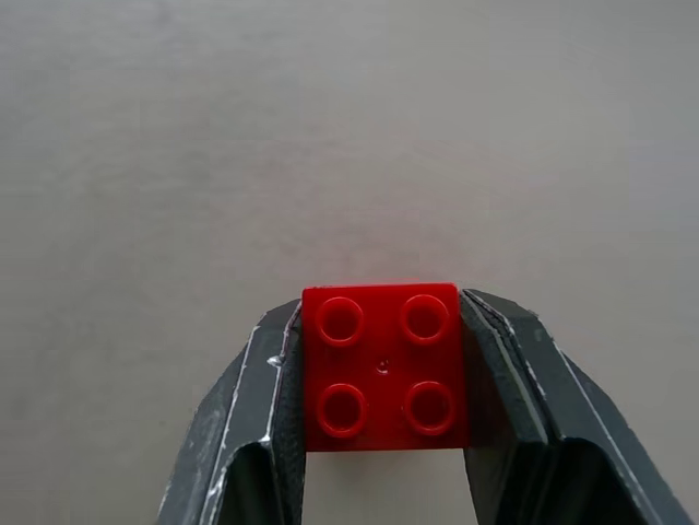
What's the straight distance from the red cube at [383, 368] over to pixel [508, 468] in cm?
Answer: ~2.8 cm
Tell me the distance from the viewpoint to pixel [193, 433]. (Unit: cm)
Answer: ~6.1 cm
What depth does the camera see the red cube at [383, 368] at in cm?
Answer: ~8.2 cm
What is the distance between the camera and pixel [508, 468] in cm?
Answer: ~6.0 cm
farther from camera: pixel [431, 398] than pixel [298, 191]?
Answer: No
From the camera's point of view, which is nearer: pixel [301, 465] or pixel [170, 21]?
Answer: Pixel [301, 465]
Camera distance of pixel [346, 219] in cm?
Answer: ~13.2 cm
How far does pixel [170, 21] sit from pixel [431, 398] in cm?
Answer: ~15.6 cm
